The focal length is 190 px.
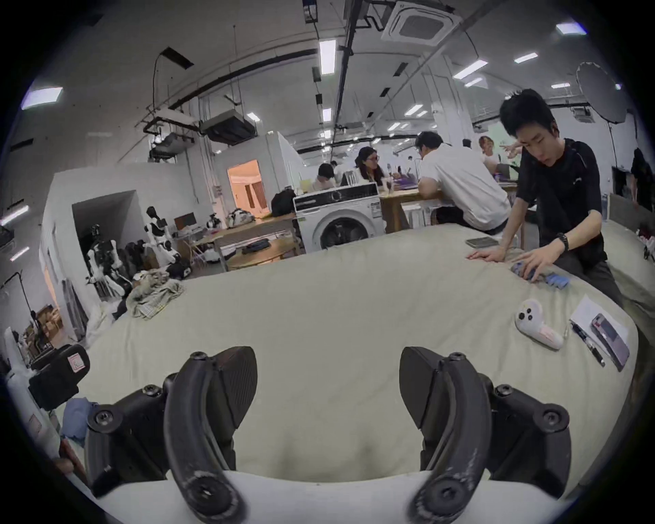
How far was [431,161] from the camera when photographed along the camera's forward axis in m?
1.050

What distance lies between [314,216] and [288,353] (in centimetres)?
105.0

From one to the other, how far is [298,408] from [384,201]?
1293 millimetres

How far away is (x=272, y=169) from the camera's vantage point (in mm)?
5551

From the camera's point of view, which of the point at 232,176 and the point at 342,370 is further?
the point at 232,176

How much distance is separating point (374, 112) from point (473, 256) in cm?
913.2

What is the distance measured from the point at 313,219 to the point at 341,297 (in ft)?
2.874

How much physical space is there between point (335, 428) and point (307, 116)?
348.44 inches

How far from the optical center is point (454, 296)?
403 mm

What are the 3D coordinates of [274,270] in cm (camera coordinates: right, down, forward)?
(-24.1, 3.5, 85.6)

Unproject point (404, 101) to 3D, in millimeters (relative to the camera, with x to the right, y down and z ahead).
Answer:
(3132, -6544, 5694)

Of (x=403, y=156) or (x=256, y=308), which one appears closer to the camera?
(x=256, y=308)

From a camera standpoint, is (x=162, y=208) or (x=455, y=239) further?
(x=162, y=208)

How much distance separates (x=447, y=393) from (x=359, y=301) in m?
0.440

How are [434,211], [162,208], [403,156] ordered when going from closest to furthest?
1. [434,211]
2. [162,208]
3. [403,156]

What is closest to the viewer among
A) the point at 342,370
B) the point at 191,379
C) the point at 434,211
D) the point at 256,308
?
the point at 191,379

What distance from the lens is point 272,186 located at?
5.745 m

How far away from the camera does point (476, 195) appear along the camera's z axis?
2.957ft

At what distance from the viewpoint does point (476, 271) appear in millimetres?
470

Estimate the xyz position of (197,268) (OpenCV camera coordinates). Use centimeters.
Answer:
(-279.7, 13.6, 358.7)

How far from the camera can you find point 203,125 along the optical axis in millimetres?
3600

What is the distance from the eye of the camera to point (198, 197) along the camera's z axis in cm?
497.6

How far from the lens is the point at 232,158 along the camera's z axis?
17.406 ft
